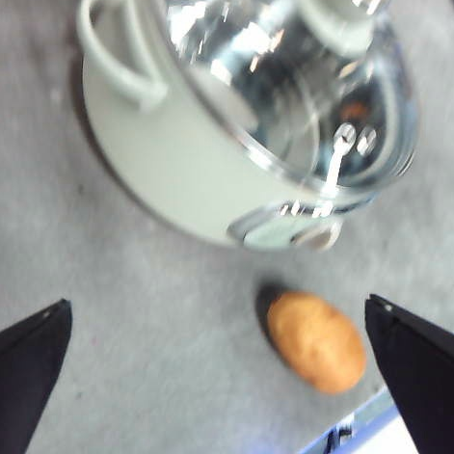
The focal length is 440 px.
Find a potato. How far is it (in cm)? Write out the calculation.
Position in the image: (317, 341)
Opposite edges: (270, 304), (361, 377)
Apparent span = √((361 − 270)² + (377 − 304)²) = 117 px
Physical span ≈ 9.8 cm
Distance from the camera = focal length × physical span ÷ apparent span = 440 × 9.8 ÷ 117 = 36.9 cm
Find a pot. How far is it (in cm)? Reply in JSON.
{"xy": [184, 175], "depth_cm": 27.9}
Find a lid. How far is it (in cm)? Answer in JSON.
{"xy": [289, 78], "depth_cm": 43.2}
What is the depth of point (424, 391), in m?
0.103
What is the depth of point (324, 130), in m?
0.417
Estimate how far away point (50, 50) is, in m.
0.356
